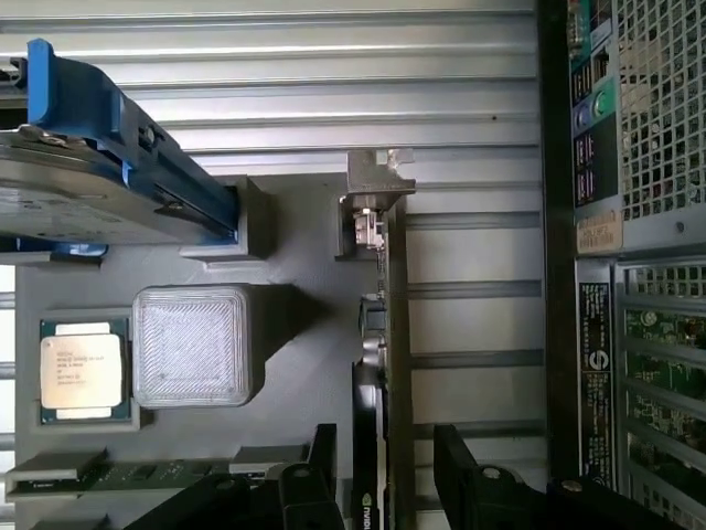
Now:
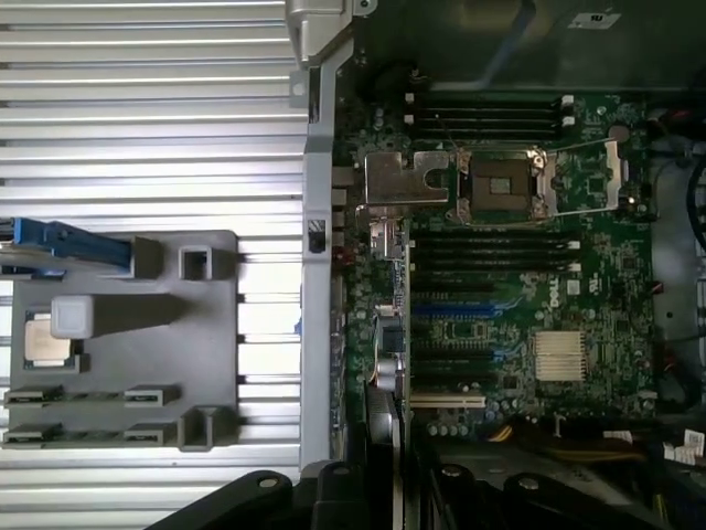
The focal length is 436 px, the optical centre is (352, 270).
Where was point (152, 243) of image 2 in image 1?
[262, 195]
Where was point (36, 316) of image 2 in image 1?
[60, 329]
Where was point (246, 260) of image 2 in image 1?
[419, 225]
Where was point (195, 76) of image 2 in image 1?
out of view
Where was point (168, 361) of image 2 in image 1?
[292, 404]
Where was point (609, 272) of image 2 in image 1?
out of view
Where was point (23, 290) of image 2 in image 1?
[34, 282]
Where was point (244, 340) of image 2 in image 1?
[420, 365]
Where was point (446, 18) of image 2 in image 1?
out of view
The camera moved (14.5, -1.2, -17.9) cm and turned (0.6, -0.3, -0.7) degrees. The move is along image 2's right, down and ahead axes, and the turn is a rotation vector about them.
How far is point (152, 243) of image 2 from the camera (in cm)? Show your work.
In image 1: (262, 195)
Lens distortion: small
Corrected for the turn = (262, 195) rotated by (-0.6, 0.3, 0.7) degrees = (265, 199)
Parallax in x = 265 − 152 = 113 px
Pixels from centre = 265 − 352 = -87 px
Depth = (focal length × move right − pixels from centre × move ahead) / parallax = (436 × 14.5 − (-87) × (-17.9)) / 113 = (6322 − 1557.3) / 113 = 4764.7 / 113 = 42.2 cm
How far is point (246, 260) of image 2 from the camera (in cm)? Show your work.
In image 1: (419, 225)
Lens distortion: small
Corrected for the turn = (419, 225) rotated by (-0.6, 0.3, 0.7) degrees = (422, 230)
Parallax in x = 422 − 246 = 176 px
Pixels from centre = 422 − 352 = 70 px
Depth = (focal length × move right − pixels from centre × move ahead) / parallax = (436 × 14.5 − 70 × (-17.9)) / 176 = (6322 − (-1253)) / 176 = 7575 / 176 = 43.0 cm
